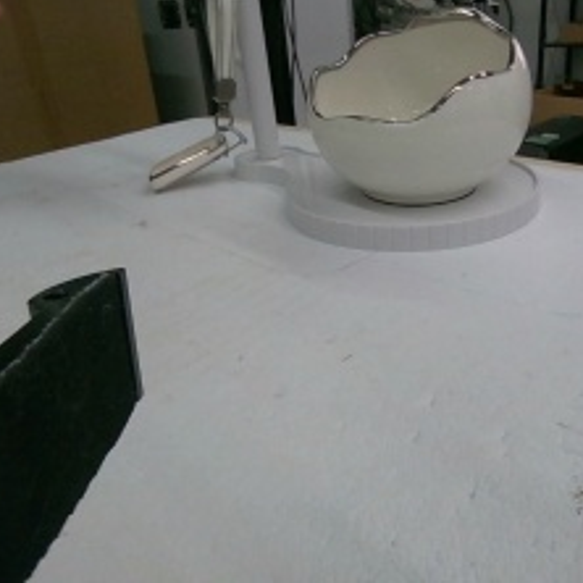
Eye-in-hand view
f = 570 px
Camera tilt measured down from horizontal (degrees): 28
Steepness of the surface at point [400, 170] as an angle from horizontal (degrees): 64
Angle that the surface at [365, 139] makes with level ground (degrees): 79
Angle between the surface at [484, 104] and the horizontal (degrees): 87
